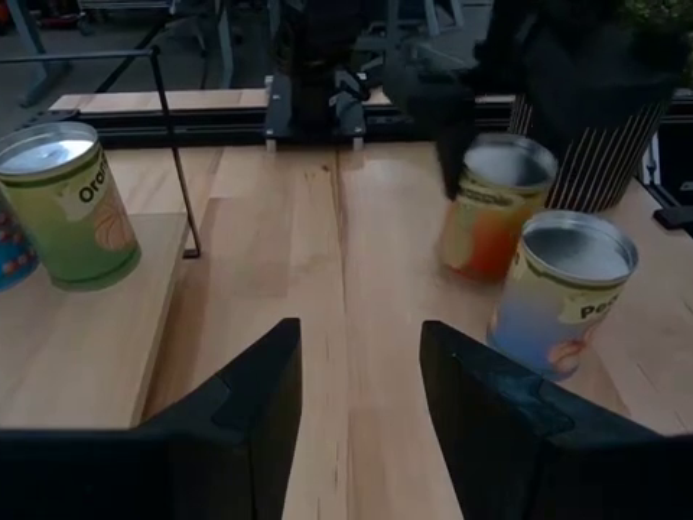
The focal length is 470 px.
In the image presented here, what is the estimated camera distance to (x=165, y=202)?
486 millimetres

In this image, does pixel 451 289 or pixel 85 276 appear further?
pixel 451 289

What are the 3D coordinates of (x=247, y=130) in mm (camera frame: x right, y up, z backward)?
(-124, 161, -579)

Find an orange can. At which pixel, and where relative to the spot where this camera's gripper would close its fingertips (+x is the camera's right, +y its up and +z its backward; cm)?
(65, 202), offset (-17.8, 5.5, -17.0)

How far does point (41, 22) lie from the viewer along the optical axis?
3639 mm

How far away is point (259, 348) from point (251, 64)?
343.4 centimetres

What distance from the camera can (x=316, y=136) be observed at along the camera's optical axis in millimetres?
559

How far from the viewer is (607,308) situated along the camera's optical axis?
0.292 meters

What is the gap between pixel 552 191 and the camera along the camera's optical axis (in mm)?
471

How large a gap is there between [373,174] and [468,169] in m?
0.207

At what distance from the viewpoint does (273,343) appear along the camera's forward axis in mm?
89

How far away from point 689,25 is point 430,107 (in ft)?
0.784

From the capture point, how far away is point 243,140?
1.890 feet

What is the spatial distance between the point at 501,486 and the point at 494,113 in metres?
0.596

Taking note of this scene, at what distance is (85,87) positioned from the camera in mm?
2985

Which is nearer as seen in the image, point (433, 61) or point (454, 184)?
point (433, 61)

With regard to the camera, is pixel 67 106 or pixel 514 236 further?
pixel 67 106

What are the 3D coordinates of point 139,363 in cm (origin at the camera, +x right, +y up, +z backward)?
(-12.6, -6.3, -27.8)
